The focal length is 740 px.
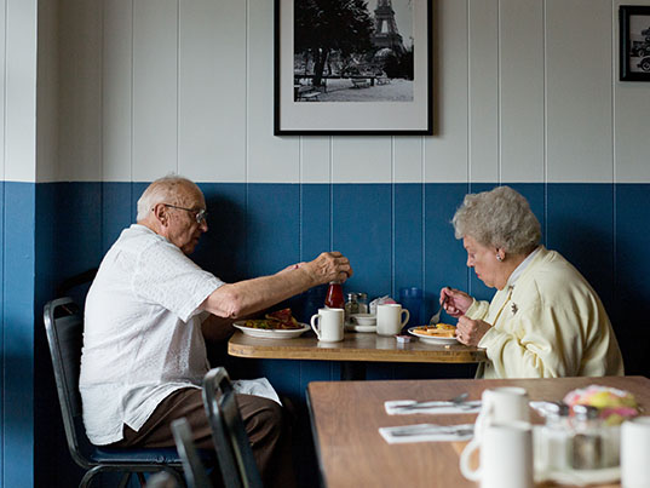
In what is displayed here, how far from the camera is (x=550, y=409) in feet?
4.33

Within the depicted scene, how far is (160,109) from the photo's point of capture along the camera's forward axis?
10.3ft

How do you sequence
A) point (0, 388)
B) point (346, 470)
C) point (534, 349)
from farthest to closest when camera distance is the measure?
point (0, 388), point (534, 349), point (346, 470)

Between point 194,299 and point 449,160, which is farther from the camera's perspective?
point 449,160

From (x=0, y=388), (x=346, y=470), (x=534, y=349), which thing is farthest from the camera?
(x=0, y=388)

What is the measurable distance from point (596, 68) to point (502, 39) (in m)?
0.43

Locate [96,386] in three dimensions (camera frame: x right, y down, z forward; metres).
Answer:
(-0.78, 0.48, 2.54)

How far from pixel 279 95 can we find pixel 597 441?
7.28ft

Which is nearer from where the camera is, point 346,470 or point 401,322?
point 346,470

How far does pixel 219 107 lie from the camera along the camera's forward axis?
10.4ft

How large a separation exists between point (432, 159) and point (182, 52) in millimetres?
1156

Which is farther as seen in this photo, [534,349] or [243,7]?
[243,7]

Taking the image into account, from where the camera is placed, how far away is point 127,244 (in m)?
2.61

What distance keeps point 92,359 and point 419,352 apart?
3.66 feet

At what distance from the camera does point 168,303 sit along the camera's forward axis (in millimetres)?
2496

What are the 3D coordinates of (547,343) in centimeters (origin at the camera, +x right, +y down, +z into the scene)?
(68, 30, 224)

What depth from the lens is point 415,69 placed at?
124 inches

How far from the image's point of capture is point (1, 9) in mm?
2803

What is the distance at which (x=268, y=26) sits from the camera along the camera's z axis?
3160 millimetres

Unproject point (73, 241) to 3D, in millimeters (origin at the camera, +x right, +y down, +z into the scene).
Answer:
(-1054, -10, 3133)

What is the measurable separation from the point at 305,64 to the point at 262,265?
0.87 metres

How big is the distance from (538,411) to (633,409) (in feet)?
1.18

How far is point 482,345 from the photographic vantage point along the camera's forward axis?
2435 mm
